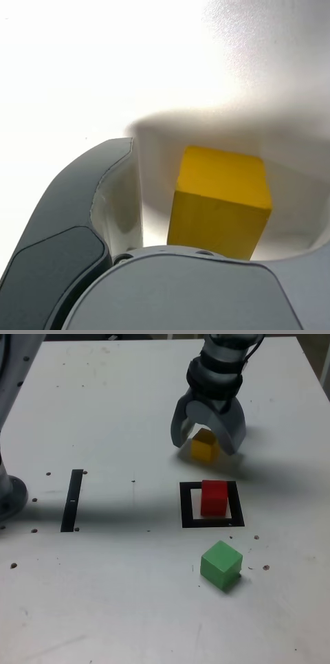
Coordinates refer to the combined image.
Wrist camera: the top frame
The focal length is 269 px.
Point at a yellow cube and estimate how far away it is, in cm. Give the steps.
Position in the image: (221, 200)
Endpoints: (173, 195), (270, 211)
Size in the image = sqrt((270 - 173)**2 + (211 - 195)**2) = 98 px
Real size ~ 4.0 cm
Distance = focal length * real size / size in the image = 269 * 4.0 / 98 = 11.0 cm
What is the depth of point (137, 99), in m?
0.141
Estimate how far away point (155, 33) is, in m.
0.121
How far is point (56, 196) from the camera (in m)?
0.086
